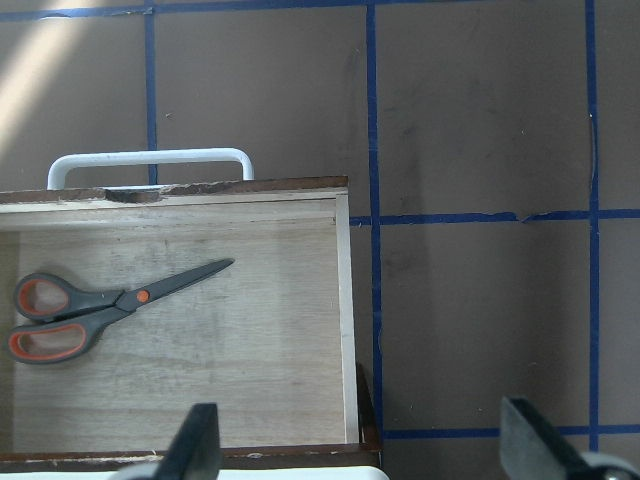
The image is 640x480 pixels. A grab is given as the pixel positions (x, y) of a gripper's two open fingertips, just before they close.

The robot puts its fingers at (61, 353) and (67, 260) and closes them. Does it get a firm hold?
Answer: No

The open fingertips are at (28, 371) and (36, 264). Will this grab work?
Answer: Yes

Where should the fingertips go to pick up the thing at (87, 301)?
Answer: [[67, 375], [88, 275]]

